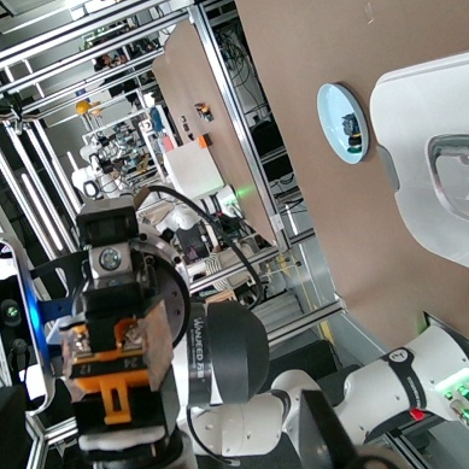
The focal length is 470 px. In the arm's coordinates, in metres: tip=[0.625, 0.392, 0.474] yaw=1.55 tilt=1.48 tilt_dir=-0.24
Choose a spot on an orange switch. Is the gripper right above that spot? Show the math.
Orange switch: at (111, 373)
Going straight down, the gripper lands: right of the picture
Error right in the picture ≈ -0.016 m
Error up in the picture ≈ -0.012 m
Picture right, in the arm's axes = (cos(yaw), sin(yaw)) = (cos(1.55), sin(1.55)) = (0.021, 1.000)
Picture up, in the arm's axes = (-sin(yaw), cos(yaw)) = (-1.000, 0.021)
Move = error right × picture right + error up × picture up = -0.016 × (0.021, 1.000) + (-0.012) × (-1.000, 0.021) = (0.012, -0.016) m
New position = tip + move = (0.625, 0.392) + (0.012, -0.016) = (0.637, 0.376) m
Length of the move = √(0.012² + (-0.016)²) = 0.02000 m
Lined up (within 0.02 m)? 0.02000 ≥ 0.02, so no
